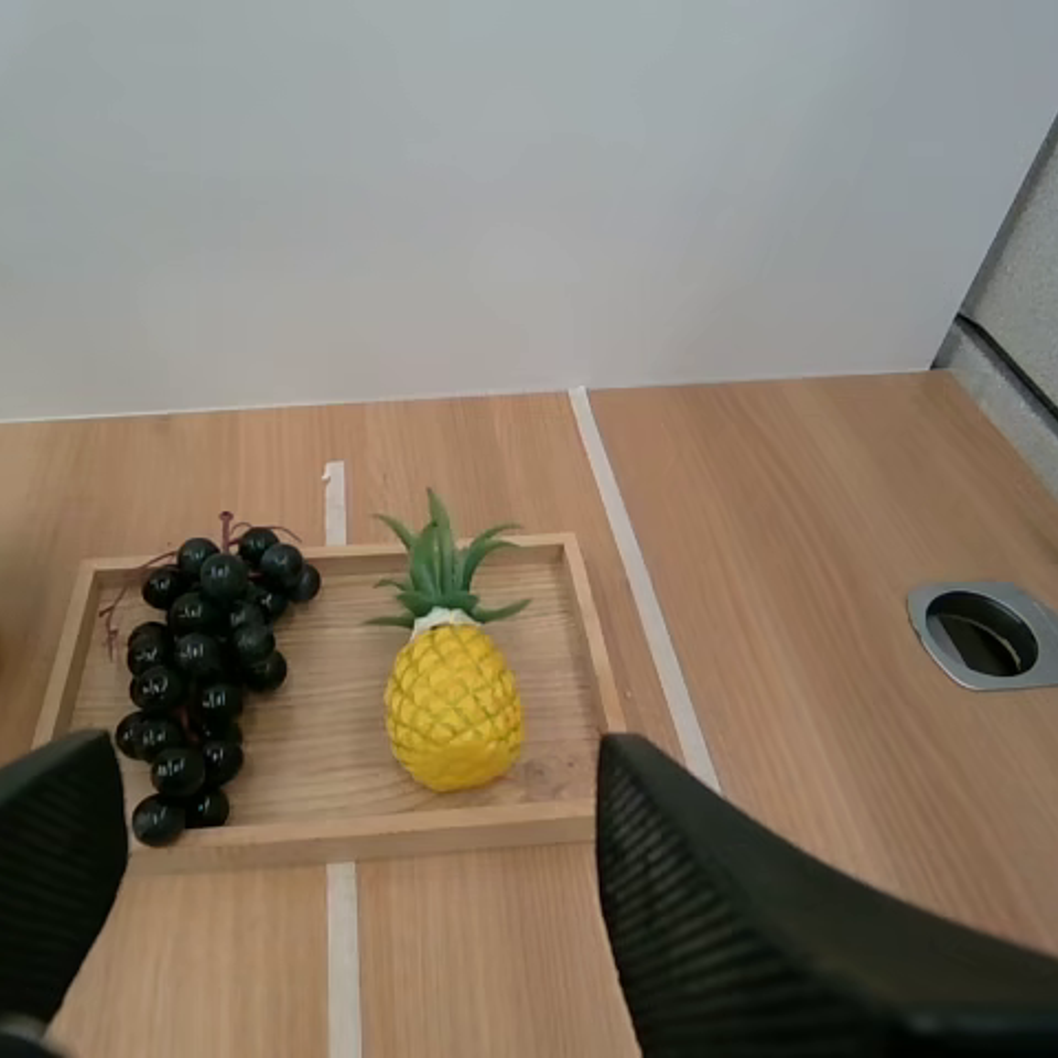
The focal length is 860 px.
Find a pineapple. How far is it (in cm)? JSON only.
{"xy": [452, 688], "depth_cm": 34.2}
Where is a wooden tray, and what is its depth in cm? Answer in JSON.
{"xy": [320, 794], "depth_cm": 37.1}
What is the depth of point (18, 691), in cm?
41.5
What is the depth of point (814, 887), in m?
0.073
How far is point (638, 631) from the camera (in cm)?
44.3
